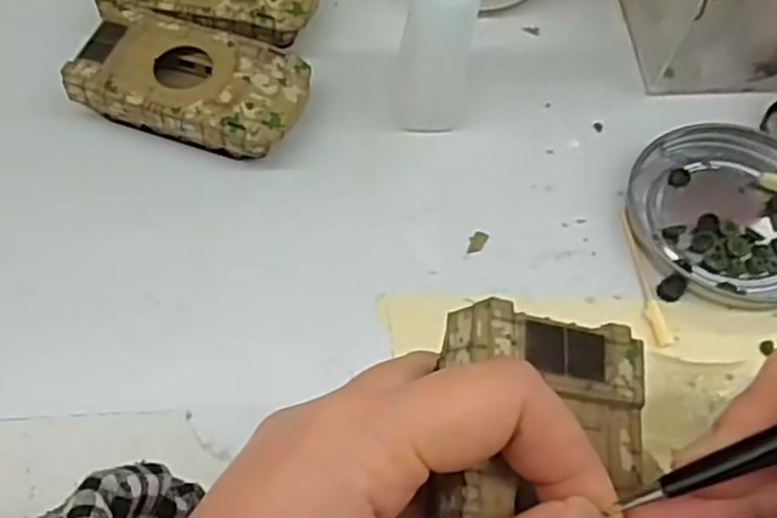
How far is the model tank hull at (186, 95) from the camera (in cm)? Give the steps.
Edge pixels: (80, 49), (299, 117)
Actual span ≈ 9.7 cm
Span in the image = sqrt((299 - 80)^2 + (117 - 49)^2) = 229 px
Focal length ≈ 730 px
Depth = focal length * actual span / span in the image = 730 * 9.7 / 229 = 30.9 cm
